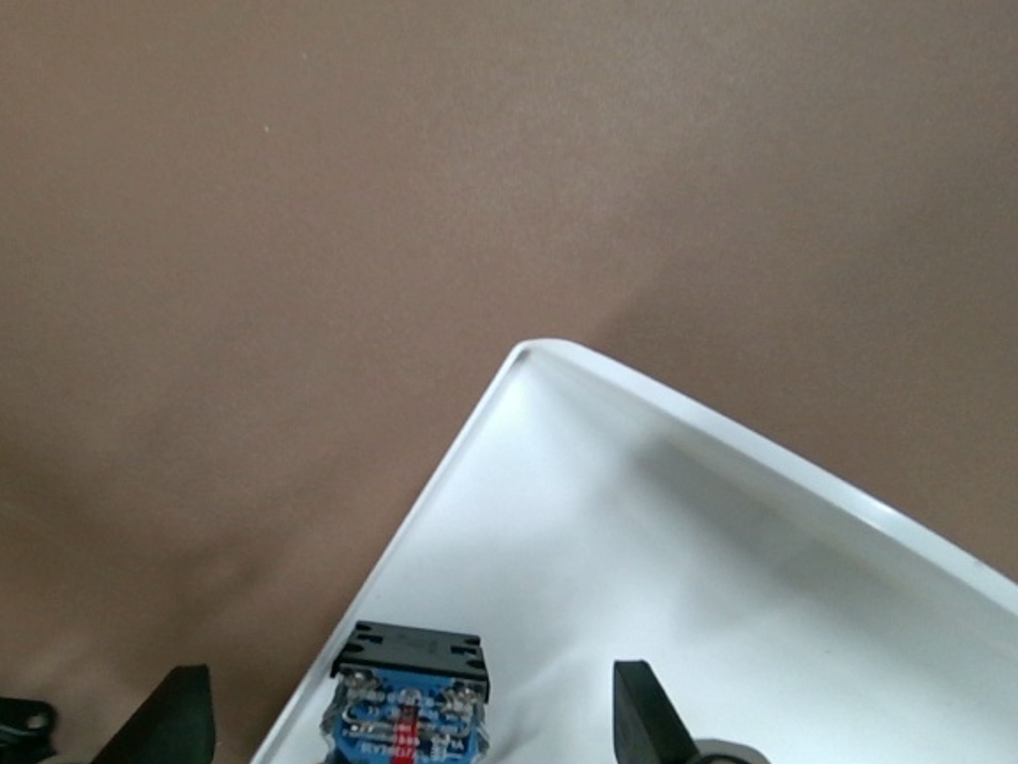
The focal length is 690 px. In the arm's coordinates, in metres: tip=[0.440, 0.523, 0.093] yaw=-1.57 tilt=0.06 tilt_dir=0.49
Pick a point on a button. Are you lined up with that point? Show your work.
Button: at (401, 731)
Spot straight below the gripper: (433, 575)
Gap right in the picture ≈ -0.004 m
Gap up in the picture ≈ -0.020 m
Picture right, in the arm's axes = (cos(yaw), sin(yaw)) = (cos(-1.57), sin(-1.57)) = (0.001, -1.000)
Picture up, in the arm's axes = (-sin(yaw), cos(yaw)) = (1.000, 0.001)
Move = gap right × picture right + gap up × picture up = -0.004 × (0.001, -1.000) + (-0.020) × (1.000, 0.001) = (-0.020, 0.004) m
Goal = tip + move = (0.440, 0.523) + (-0.020, 0.004) = (0.420, 0.527) m
Length of the move = √((-0.020)² + 0.004²) = 0.02040 m
Lined up (within 0.02 m)? 0.02040 ≥ 0.02, so no
